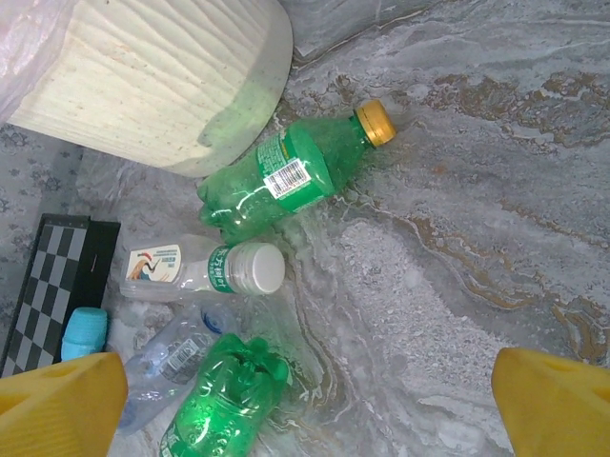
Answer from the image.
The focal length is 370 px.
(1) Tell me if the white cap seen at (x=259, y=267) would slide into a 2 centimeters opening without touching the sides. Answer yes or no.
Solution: no
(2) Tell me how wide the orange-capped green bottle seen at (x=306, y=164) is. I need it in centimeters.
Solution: 5.5 centimeters
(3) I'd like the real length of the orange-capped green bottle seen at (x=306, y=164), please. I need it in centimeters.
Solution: 15.9 centimeters
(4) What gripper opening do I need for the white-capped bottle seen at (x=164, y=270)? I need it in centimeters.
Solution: 4.5 centimeters
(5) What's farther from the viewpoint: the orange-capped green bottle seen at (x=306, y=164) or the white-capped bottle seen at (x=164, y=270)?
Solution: the white-capped bottle
